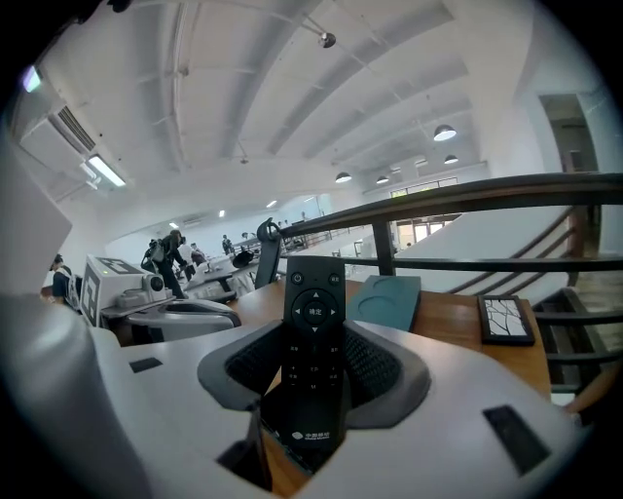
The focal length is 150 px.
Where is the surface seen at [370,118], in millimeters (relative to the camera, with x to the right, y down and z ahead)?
(1491, -3389, 2944)

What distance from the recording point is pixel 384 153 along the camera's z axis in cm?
436.3

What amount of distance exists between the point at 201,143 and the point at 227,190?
1324 millimetres

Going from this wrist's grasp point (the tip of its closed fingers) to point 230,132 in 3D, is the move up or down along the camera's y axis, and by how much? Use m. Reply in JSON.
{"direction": "up", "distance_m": 2.623}

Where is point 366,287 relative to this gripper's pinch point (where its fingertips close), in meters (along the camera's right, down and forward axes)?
(0.146, 0.047, 0.257)

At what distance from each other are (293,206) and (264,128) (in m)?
2.558

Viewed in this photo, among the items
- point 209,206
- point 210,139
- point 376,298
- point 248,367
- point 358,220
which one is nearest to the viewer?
point 248,367

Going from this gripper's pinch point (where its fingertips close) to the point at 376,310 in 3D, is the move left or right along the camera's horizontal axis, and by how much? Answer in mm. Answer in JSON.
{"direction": "right", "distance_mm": 133}

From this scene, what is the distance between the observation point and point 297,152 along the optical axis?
4104 millimetres

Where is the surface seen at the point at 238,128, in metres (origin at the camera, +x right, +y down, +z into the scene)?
(-1.602, -2.627, 2.478)

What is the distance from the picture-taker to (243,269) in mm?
1382

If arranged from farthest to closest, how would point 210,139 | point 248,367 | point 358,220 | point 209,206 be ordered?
point 209,206 → point 210,139 → point 358,220 → point 248,367

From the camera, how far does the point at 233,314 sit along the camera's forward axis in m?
0.114

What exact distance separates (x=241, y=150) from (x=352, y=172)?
4.332 m

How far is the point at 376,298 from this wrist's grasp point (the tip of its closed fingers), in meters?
0.256

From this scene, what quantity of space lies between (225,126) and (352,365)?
12.779 feet

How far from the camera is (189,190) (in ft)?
9.537

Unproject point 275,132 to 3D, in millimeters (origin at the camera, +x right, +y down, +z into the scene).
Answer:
(-912, -2902, 3046)

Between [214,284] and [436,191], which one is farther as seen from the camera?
[214,284]

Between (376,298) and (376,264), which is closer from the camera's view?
(376,298)

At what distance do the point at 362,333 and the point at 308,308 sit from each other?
1.57 inches

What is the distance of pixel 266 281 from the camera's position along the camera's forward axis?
2.862ft

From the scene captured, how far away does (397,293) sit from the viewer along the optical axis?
11.59 inches

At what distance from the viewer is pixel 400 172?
4.699 m

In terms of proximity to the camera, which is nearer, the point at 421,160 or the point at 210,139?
the point at 210,139

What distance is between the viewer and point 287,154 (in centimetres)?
406.7

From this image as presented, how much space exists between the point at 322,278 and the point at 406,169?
6278 millimetres
